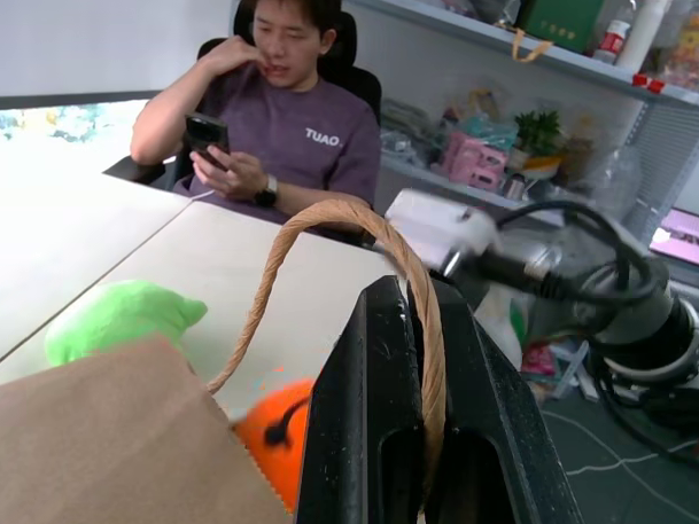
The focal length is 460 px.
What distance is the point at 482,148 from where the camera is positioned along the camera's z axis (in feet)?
4.68

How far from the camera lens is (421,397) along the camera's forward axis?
0.202 ft

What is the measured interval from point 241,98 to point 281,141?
146mm

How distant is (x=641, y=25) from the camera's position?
124.7 centimetres

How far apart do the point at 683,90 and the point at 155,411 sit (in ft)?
5.24

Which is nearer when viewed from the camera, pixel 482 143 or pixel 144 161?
pixel 144 161

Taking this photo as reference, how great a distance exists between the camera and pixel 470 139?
1.42 metres

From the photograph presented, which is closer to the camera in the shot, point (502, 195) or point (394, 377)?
point (394, 377)

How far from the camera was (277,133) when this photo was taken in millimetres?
997

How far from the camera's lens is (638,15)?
1.25 m

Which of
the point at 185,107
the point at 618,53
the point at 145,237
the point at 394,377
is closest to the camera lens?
the point at 394,377

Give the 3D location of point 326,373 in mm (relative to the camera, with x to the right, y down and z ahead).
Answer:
(-3, 17, 69)

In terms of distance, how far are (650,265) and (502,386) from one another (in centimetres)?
23.7

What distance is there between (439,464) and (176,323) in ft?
1.05

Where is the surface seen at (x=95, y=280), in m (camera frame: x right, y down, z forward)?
(-0.239, 0.017, 0.429)

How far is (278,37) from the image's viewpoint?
0.95 meters

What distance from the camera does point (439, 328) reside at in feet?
0.22

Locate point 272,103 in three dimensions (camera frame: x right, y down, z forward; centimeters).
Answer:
(-17.2, -35.6, 101.8)

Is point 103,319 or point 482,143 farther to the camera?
point 482,143

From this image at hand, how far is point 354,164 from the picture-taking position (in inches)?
40.04

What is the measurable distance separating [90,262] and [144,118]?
0.62 meters

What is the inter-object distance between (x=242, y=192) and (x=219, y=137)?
5.01 inches

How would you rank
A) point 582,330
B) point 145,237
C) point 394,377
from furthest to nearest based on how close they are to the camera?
point 145,237 → point 582,330 → point 394,377
